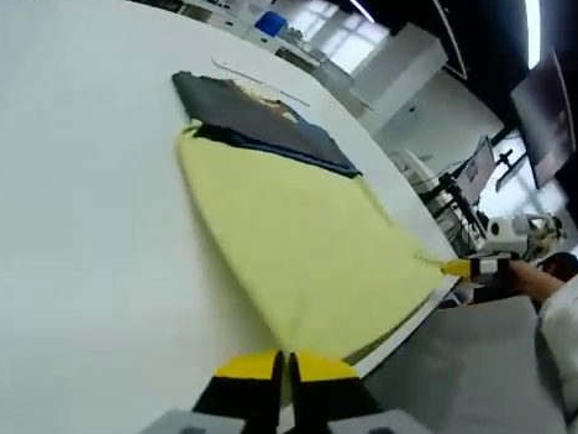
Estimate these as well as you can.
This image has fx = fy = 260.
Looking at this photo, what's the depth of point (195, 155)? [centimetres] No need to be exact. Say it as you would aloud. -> Twenty-two centimetres
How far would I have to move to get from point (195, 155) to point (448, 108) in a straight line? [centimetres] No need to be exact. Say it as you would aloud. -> Five hundred forty-four centimetres
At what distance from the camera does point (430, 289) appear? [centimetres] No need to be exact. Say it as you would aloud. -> Thirty-five centimetres
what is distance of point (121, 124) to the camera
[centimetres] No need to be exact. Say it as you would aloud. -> Twenty centimetres
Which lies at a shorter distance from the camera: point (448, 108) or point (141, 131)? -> Point (141, 131)
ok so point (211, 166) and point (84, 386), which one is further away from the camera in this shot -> Point (211, 166)
